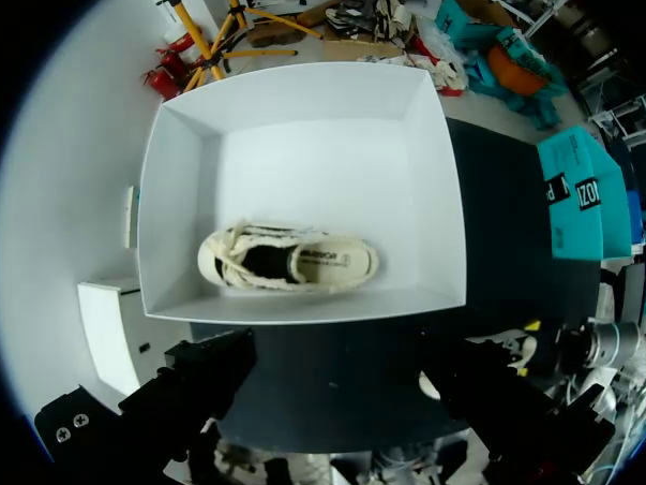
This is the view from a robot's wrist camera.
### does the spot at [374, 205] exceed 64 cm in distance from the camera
No

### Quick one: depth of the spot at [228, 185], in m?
~0.354 m

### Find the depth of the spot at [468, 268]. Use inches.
~13.1 in

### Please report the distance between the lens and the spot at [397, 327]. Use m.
~0.333 m

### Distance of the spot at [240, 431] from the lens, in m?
~0.337 m

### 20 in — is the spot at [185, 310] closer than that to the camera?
Yes

